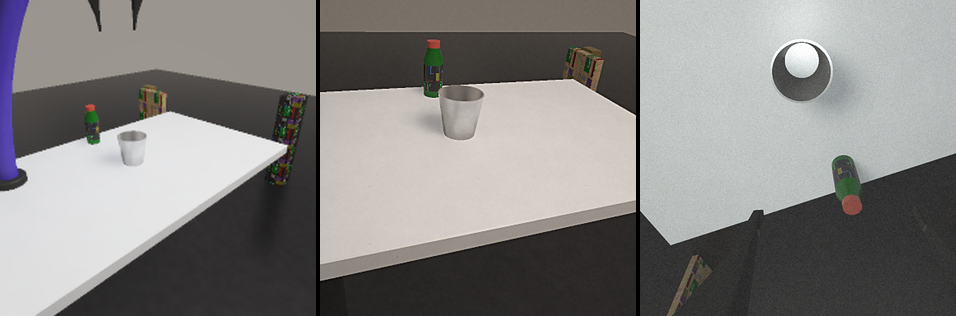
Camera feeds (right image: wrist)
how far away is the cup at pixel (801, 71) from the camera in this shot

About 47.0 cm.

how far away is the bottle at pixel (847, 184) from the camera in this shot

About 47.0 cm.

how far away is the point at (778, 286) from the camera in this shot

About 193.2 cm.

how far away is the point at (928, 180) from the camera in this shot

About 149.1 cm.

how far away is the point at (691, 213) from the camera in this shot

About 62.9 cm.

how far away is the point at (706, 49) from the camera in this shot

About 45.9 cm.

